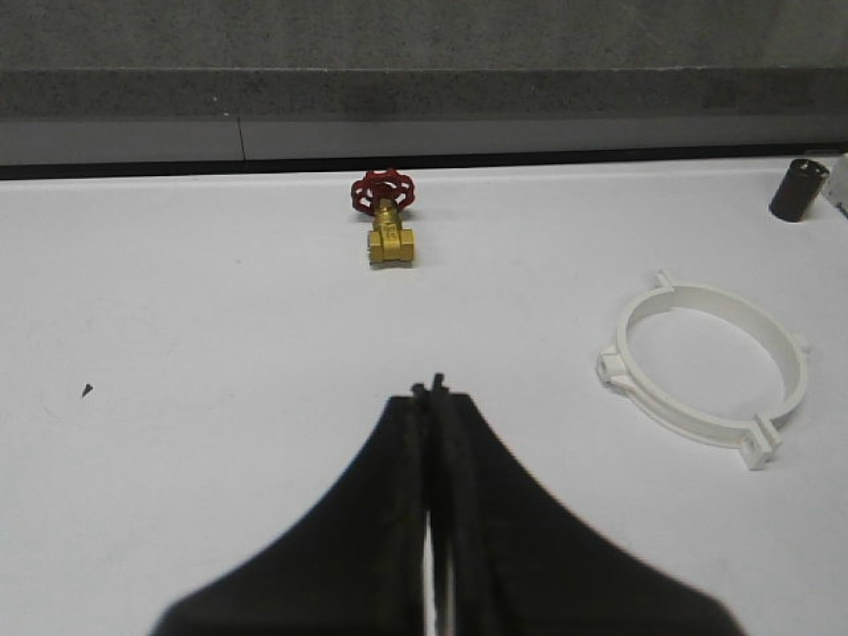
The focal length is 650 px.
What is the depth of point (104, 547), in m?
0.329
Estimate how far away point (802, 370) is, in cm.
42.8
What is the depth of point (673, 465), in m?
0.384
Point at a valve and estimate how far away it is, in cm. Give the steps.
Location: (380, 192)
Opposite edges: (382, 171), (382, 261)
Span in pixels = 261 − 171 = 90 px
Real span ≈ 7.3 cm
Depth = focal length × real span / span in pixels = 650 × 7.3 / 90 = 52.7 cm
